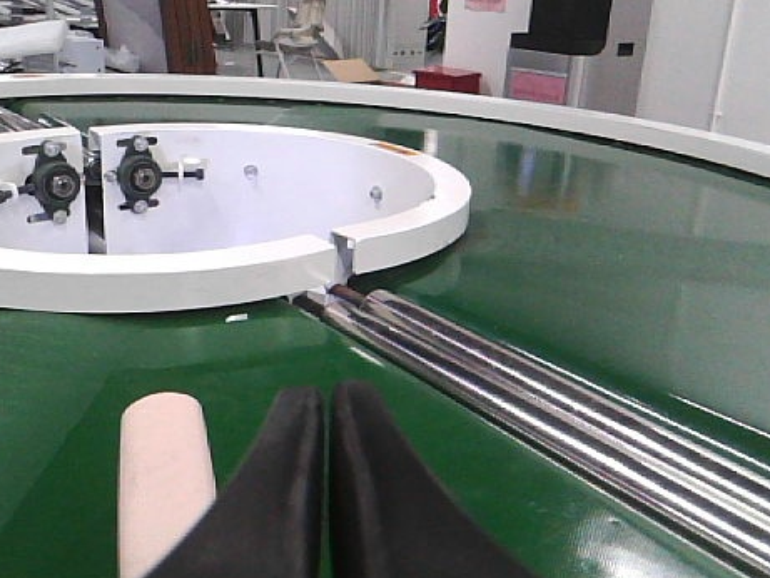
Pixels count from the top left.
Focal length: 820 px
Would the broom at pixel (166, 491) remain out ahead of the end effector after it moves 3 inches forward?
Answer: yep
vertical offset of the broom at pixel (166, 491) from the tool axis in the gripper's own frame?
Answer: 5.6 inches down
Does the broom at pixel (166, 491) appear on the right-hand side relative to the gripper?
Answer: nope
